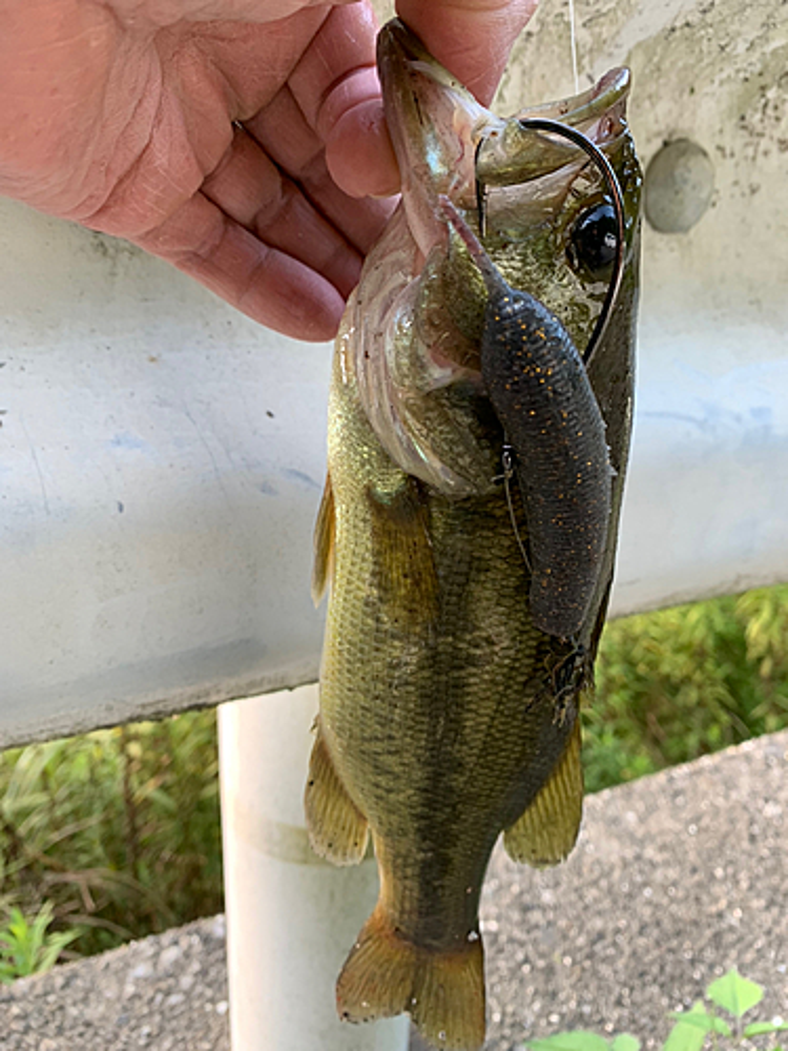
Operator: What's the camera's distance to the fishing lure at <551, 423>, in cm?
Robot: 31.8
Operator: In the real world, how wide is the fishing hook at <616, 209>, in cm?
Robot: 3.0
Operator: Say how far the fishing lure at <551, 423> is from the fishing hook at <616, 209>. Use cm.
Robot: 4.8
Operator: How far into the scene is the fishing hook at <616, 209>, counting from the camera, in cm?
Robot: 32.8
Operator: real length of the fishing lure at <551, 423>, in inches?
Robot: 4.1
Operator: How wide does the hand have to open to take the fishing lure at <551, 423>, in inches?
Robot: 0.8
